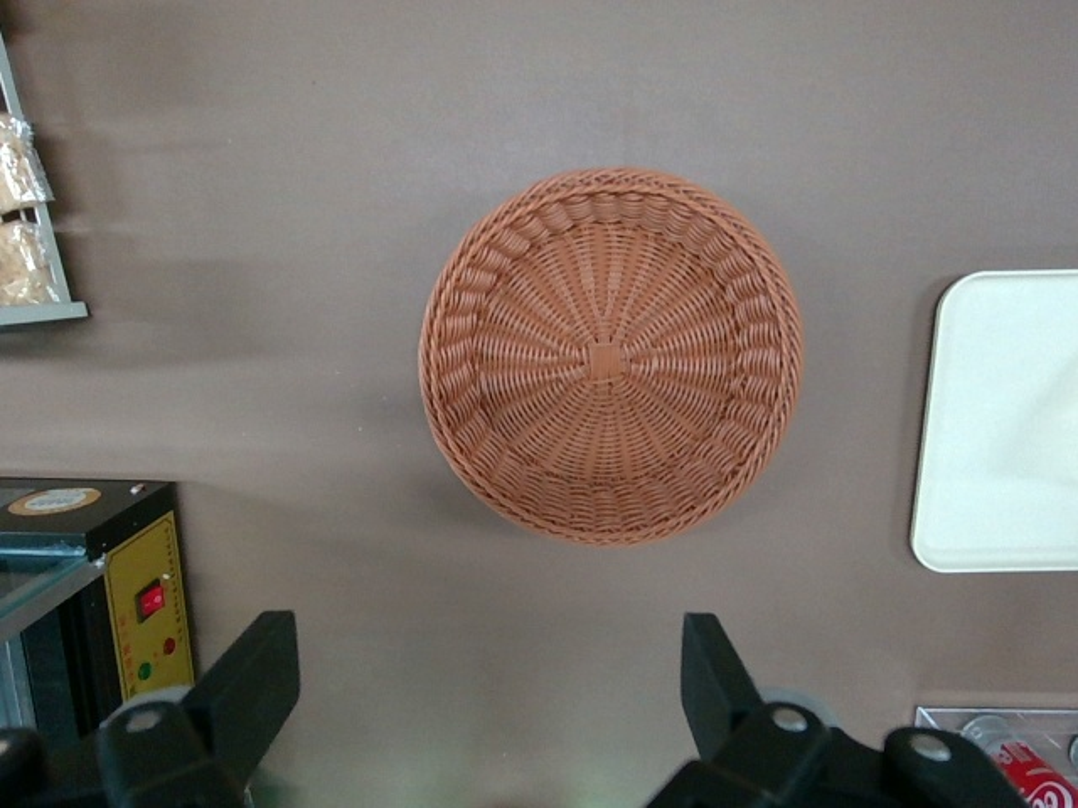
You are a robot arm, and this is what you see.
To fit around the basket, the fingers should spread twenty-nine centimetres.
